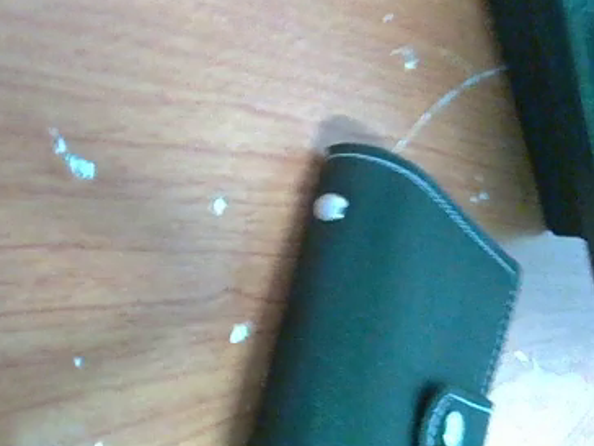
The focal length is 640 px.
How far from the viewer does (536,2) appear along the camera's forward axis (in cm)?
18.2

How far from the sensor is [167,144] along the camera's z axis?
0.120 meters

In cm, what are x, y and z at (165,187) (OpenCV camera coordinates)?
(-2.5, -0.7, 12.0)

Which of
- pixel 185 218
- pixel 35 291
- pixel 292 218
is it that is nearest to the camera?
pixel 35 291

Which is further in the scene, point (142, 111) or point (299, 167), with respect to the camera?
point (299, 167)

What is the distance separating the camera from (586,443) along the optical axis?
0.290 m

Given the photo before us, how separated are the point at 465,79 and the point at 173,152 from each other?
0.385 feet

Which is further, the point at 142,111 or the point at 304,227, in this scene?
the point at 304,227

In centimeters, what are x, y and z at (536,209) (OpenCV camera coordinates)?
(8.8, -0.5, 24.5)

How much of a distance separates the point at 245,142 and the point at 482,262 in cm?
7.6

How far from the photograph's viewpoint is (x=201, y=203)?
0.126 m

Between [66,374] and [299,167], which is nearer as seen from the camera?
[66,374]

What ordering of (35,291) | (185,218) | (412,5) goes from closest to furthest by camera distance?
(35,291), (185,218), (412,5)

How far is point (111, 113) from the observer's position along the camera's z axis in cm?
11.1

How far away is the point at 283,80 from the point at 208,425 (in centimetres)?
7.6

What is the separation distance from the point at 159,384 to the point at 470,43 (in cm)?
14.8

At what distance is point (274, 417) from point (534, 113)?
5.61 inches

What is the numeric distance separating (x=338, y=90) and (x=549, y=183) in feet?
0.362

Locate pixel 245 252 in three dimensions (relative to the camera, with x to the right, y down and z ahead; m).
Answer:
(-0.011, 0.006, 0.135)

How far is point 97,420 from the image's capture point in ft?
0.354

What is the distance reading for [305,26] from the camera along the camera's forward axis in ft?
0.491

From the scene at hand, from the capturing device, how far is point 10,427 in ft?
0.317

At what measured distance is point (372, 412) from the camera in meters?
0.139
